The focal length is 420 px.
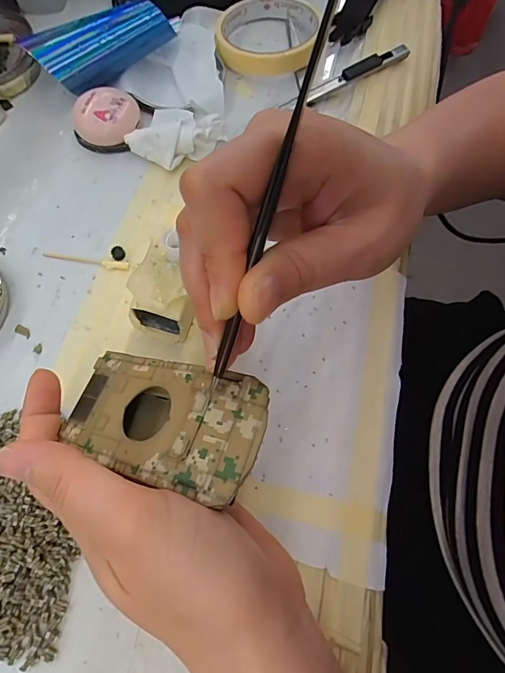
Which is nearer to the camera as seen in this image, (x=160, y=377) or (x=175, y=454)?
(x=175, y=454)

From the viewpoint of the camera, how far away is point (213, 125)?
0.991 feet

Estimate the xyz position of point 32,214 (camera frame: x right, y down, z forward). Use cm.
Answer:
(-15.6, -8.7, 28.4)

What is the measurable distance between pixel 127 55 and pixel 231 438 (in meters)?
0.303

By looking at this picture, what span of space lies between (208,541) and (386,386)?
0.158m

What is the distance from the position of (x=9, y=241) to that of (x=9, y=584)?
20.7 cm

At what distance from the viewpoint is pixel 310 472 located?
0.232 m

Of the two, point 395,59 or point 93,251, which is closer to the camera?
point 93,251

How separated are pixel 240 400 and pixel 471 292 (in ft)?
1.415

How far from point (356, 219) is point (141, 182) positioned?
0.655 ft

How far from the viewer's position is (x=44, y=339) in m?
0.251

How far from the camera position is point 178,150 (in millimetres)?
298

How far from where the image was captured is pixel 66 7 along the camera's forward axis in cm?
37.2

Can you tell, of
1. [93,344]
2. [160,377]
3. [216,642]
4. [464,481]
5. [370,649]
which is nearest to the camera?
[216,642]

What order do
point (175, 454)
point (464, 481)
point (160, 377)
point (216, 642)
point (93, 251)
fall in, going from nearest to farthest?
point (216, 642)
point (175, 454)
point (160, 377)
point (93, 251)
point (464, 481)

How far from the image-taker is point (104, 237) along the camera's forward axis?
281 mm

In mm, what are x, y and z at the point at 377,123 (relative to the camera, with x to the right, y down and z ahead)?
(94, -163, 324)

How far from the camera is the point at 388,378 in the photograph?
257 millimetres

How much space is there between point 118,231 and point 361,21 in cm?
28.3

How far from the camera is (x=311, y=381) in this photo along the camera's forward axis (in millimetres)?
252

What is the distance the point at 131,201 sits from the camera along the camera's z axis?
290 millimetres

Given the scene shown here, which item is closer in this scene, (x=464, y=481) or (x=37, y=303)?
(x=37, y=303)

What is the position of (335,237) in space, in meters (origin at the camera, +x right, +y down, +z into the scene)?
(0.028, -0.035, 0.146)
